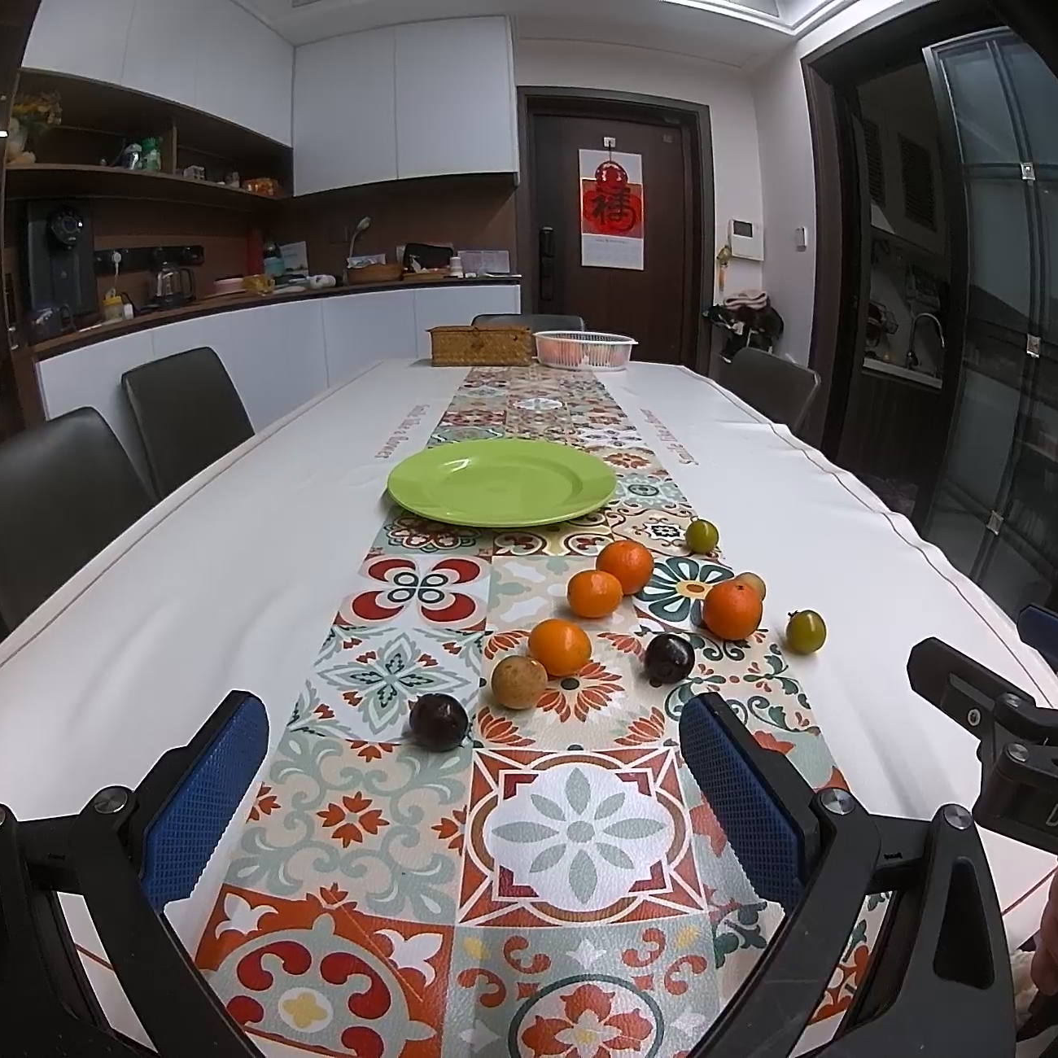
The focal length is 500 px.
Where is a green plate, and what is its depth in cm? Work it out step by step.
Location: (500, 483)
Opposite edges: (387, 483), (615, 483)
Size in pixels = 615 − 387 = 228 px
Actual size ≈ 21.6 cm
Depth = focal length × actual size ÷ size in pixels = 500 × 21.6 ÷ 228 = 47.4 cm
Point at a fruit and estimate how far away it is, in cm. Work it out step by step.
Location: (558, 644)
Opposite edges: (537, 624), (581, 667)
Size in pixels = √((581 − 537)² + (667 − 624)²) = 62 px
Actual size ≈ 3.4 cm
Depth = focal length × actual size ÷ size in pixels = 500 × 3.4 ÷ 62 = 27.4 cm
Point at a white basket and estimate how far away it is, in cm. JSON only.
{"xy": [581, 351], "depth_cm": 112.3}
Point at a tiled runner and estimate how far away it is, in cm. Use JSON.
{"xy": [540, 887], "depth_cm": 16.4}
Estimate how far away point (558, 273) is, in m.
2.270
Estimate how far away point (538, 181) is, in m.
2.028
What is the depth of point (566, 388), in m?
0.927
